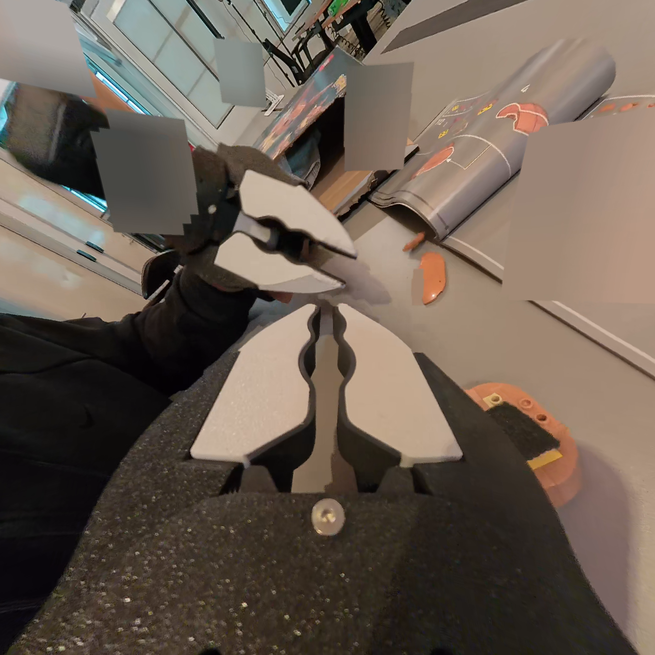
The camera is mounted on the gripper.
the depth at point column 134, row 55? [m] 4.802m
So how far away from us is point column 449, row 165 in this picture? [m] 0.188m
Which would the camera see as farther away: point column 74, row 402 or point column 276, row 16? point column 276, row 16
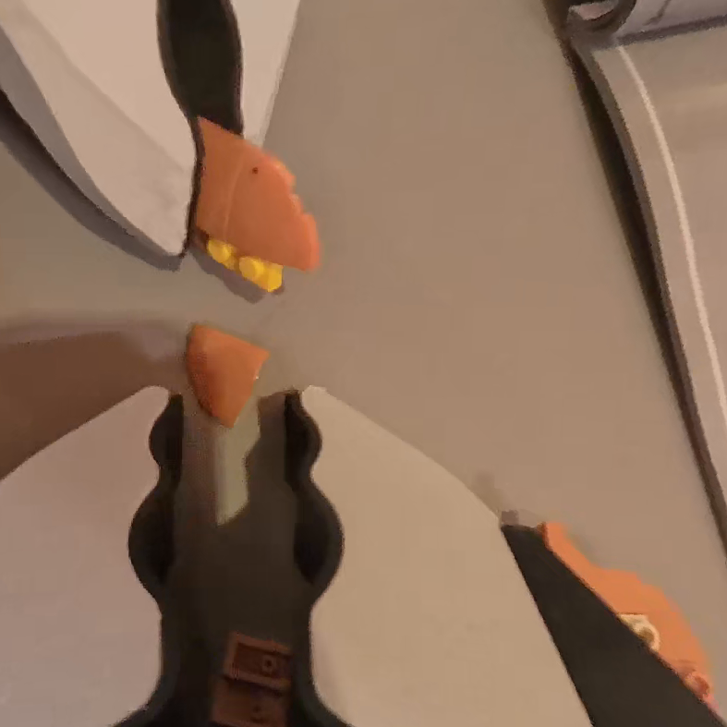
the depth at point column 125, row 23? [m] 0.109m
So how far away from us is point column 639, row 44 in this picture? [m] 0.177m
Which would the camera see as farther away: point column 30, row 509 or point column 238, row 241? point column 238, row 241
